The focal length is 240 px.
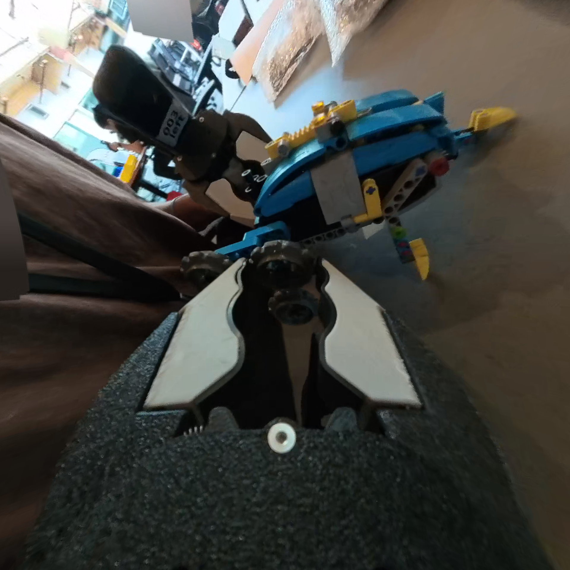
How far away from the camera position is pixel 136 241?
0.883 feet

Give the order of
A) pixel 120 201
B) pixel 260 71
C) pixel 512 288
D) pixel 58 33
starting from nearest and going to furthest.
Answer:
pixel 512 288, pixel 120 201, pixel 260 71, pixel 58 33

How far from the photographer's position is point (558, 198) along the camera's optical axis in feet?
0.424

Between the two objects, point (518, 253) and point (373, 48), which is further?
point (373, 48)

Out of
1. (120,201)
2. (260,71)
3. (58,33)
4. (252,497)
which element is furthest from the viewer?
(58,33)

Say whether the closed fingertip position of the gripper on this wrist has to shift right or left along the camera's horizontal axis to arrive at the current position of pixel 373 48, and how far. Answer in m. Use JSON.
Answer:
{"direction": "right", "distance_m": 0.105}

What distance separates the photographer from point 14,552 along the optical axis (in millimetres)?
124

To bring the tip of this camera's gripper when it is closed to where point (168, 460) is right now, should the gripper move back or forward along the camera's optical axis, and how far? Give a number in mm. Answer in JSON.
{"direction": "back", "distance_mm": 104}

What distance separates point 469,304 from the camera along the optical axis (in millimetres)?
144

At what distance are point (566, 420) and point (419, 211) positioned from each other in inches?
5.58

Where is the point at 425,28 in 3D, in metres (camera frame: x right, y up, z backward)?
(0.136, 0.249, -0.232)

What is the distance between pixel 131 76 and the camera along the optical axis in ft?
0.562

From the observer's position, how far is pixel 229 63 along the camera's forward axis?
24.91 inches

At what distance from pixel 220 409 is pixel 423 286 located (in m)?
0.157

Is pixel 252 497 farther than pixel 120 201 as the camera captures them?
No

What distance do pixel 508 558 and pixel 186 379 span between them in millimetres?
72

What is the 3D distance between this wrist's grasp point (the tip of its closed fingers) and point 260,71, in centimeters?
49.8

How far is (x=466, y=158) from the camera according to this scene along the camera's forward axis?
170 mm

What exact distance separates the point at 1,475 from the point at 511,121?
0.370 metres

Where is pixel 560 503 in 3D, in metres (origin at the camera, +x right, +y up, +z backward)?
(0.116, -0.092, -0.101)

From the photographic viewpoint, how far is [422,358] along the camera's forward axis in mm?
74

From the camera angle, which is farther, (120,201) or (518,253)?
(120,201)

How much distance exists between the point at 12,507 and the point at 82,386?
63mm

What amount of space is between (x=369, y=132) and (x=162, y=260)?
0.836 feet

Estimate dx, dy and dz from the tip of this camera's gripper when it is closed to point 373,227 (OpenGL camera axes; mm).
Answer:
(78, 35, -57)

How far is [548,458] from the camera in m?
0.106

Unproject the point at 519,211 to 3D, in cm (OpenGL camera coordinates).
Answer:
(13.7, 4.3, -14.0)
